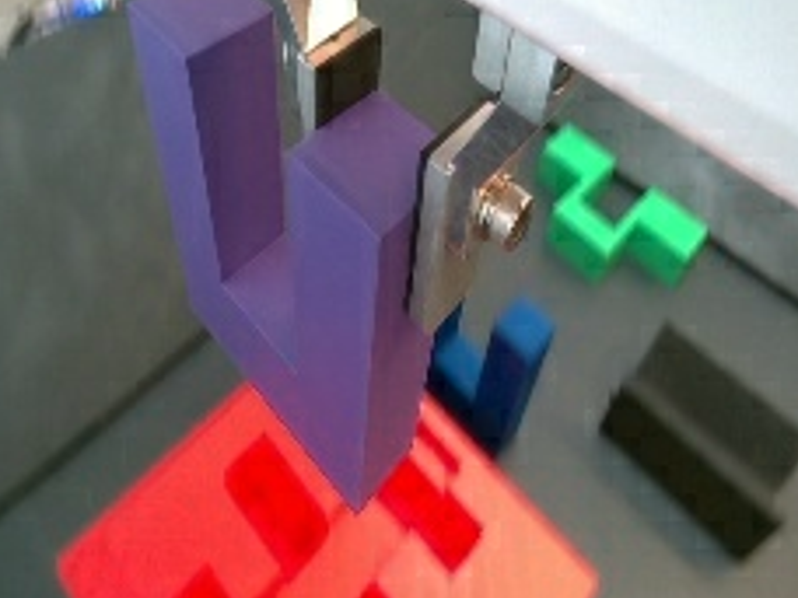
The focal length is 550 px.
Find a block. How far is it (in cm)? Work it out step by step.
Location: (673, 421)
Edge pixels: (631, 379), (773, 497)
Size in pixels = √((773 - 631)² + (497 - 379)²) = 185 px
Physical size ≈ 13.4 cm
Distance from the camera = focal length × physical size / size in pixels = 550 × 13.4 / 185 = 39.8 cm
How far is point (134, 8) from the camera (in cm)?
16.1
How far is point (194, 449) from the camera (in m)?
0.36
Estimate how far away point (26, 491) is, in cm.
40.0
